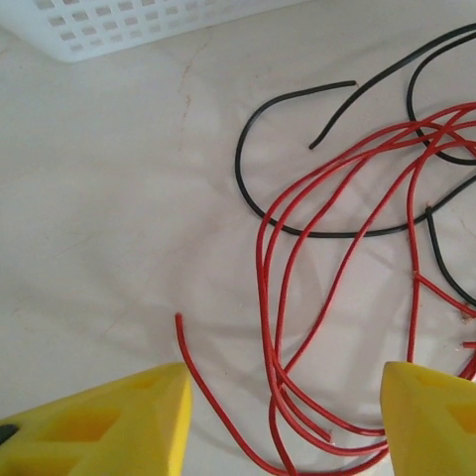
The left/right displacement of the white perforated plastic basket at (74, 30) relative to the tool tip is 10.1 cm left.
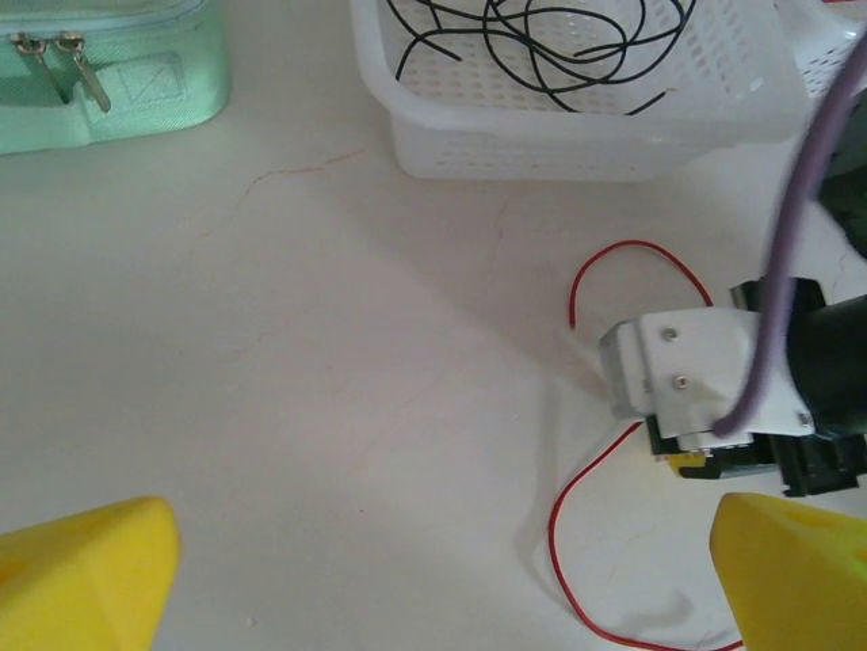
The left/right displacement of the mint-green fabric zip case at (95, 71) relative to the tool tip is 17.2 cm left.
